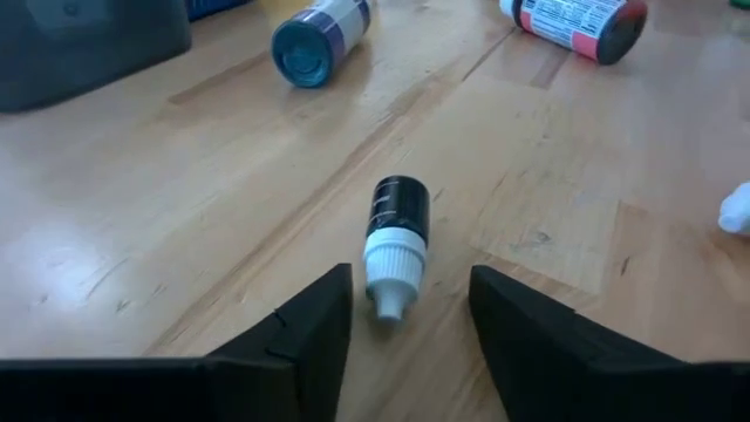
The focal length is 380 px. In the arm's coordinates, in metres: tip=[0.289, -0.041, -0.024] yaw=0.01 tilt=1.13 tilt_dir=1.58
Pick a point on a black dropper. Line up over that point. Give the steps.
Black dropper: at (397, 236)
Spot straight below the gripper: (412, 279)
Error right in the image ≈ -0.004 m
Error up in the image ≈ 0.007 m
Image right, in the arm's axes = (cos(yaw), sin(yaw)) = (cos(0.01), sin(0.01)) = (1.000, 0.010)
Image up, in the arm's axes = (-sin(yaw), cos(yaw)) = (-0.010, 1.000)
Move = error right × image right + error up × image up = -0.004 × (1.000, 0.010) + 0.007 × (-0.010, 1.000) = (-0.004, 0.007) m
Goal = tip + move = (0.289, -0.041) + (-0.004, 0.007) = (0.285, -0.034) m
Length of the move = √((-0.004)² + 0.007²) = 0.008 m
Lined up before moving (within 0.02 m)? 0.008 < 0.02, so yes
